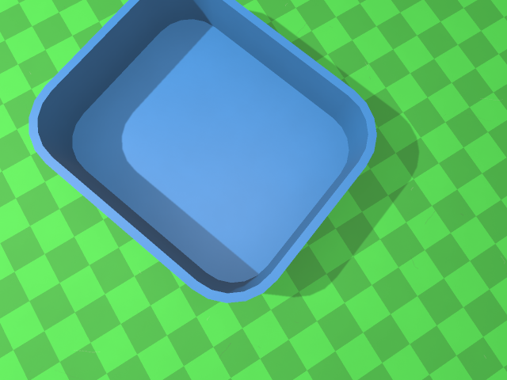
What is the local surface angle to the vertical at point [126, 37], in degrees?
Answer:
0°
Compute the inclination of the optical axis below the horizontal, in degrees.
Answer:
82°
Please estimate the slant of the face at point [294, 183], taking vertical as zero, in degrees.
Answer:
90°
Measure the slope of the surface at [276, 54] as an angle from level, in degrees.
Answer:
90°
